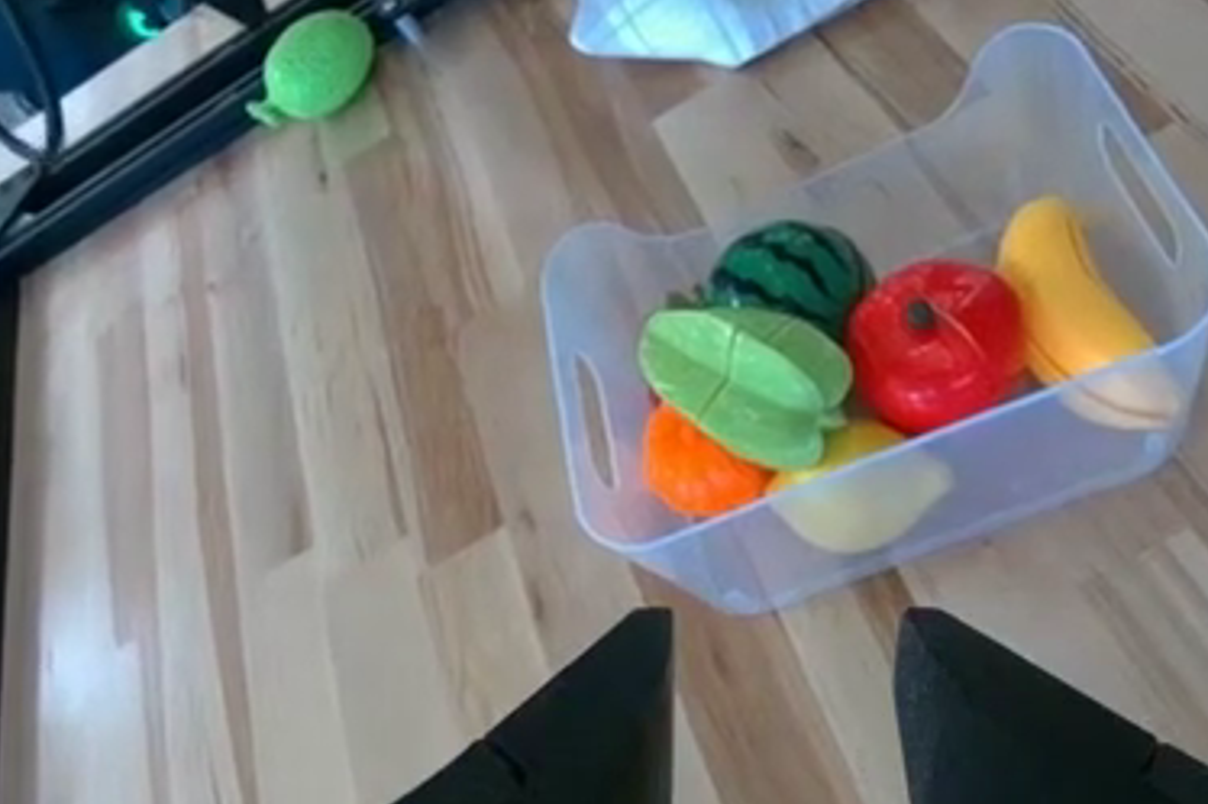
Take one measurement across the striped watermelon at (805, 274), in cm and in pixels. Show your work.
Real size ≈ 5.0 cm
Endpoints: (726, 254), (867, 290)
Size in the image = √((867 - 726)² + (290 - 254)²) = 146 px
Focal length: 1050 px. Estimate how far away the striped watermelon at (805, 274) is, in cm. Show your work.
Distance from the camera = focal length × real size / size in the image = 1050 × 5.0 / 146 = 36.0 cm
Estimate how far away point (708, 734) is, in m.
0.35
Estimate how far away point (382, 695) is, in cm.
41.3
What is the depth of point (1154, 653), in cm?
31.2
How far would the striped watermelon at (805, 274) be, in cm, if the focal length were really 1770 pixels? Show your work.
Distance from the camera = focal length × real size / size in the image = 1770 × 5.0 / 146 = 60.6 cm
